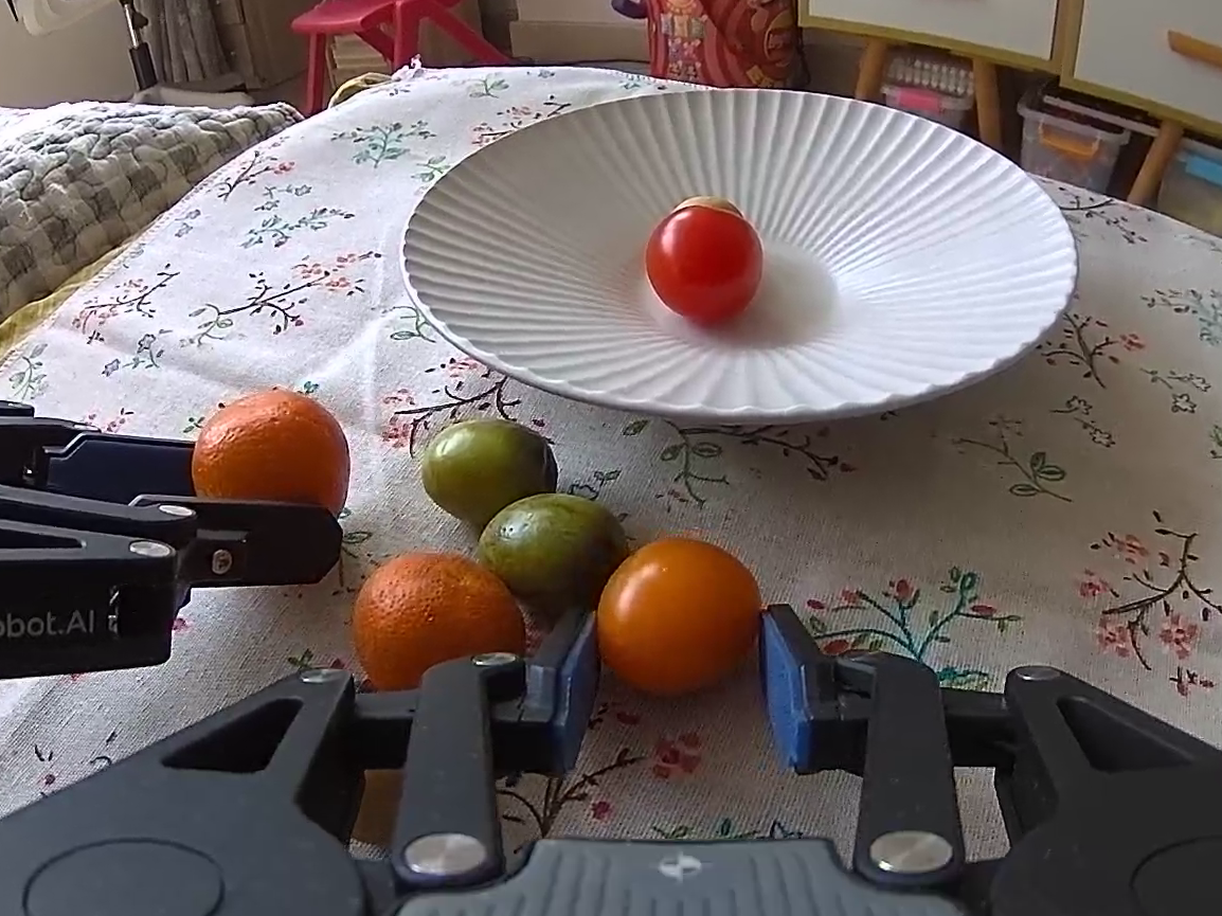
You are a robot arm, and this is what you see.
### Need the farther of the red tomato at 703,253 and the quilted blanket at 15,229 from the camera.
The quilted blanket is farther.

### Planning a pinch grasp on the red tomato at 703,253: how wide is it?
Something like 3.7 cm.

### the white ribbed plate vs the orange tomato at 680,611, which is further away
Probably the white ribbed plate.

